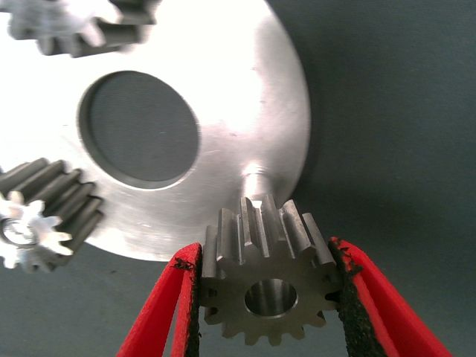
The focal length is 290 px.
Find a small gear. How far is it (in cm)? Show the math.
Position in the image: (270, 275)
Edges: (202, 270), (336, 270)
Span in the image = 336 - 202 = 134 px
Physical span ≈ 3.8 cm
Depth = focal length · physical span / span in the image = 290 · 3.8 / 134 = 8.2 cm
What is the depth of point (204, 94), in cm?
11.2
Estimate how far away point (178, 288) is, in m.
0.08
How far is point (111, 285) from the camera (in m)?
0.17
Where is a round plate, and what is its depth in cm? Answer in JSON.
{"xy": [224, 52], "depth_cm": 10.4}
